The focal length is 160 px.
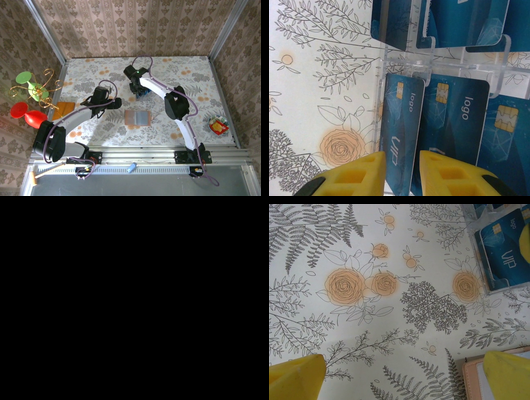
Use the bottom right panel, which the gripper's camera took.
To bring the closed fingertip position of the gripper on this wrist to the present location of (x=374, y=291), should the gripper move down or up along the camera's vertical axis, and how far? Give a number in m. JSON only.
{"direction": "up", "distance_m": 0.046}

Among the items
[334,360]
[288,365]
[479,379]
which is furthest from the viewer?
[479,379]

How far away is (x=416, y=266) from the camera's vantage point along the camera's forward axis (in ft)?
0.63

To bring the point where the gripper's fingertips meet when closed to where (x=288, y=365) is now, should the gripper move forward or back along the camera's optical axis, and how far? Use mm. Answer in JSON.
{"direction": "back", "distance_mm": 17}

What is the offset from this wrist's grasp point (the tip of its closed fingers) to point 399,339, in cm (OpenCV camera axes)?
(-0.3, 0.5, 7.7)

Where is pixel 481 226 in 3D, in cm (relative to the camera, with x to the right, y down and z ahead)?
(11.1, -10.5, 21.7)

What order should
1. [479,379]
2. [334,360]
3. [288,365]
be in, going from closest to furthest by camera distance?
1. [288,365]
2. [334,360]
3. [479,379]

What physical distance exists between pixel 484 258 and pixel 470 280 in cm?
3.6

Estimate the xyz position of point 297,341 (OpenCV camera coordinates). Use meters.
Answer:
(-0.096, 0.037, 0.146)

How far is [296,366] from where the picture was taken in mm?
75

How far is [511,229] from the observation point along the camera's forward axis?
0.615 feet

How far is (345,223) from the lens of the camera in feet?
0.59

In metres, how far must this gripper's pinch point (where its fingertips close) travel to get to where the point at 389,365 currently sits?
0.08

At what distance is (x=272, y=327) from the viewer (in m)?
0.14

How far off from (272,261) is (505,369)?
0.20 metres

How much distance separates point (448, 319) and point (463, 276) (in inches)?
2.44

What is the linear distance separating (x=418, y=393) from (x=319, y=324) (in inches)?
4.83

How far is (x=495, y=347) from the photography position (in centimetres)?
19.8

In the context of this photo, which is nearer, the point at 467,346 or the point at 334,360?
the point at 334,360

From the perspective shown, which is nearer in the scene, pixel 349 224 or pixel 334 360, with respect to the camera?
pixel 334 360

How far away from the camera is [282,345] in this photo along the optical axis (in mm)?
143

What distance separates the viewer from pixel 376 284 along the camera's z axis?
17.5 centimetres

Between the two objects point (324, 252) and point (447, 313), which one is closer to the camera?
point (324, 252)

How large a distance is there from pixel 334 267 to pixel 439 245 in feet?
0.43

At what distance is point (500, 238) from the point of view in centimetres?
19.6

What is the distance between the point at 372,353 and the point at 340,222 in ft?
0.49

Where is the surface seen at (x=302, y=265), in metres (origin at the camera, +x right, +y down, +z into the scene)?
(-0.100, -0.037, 0.160)
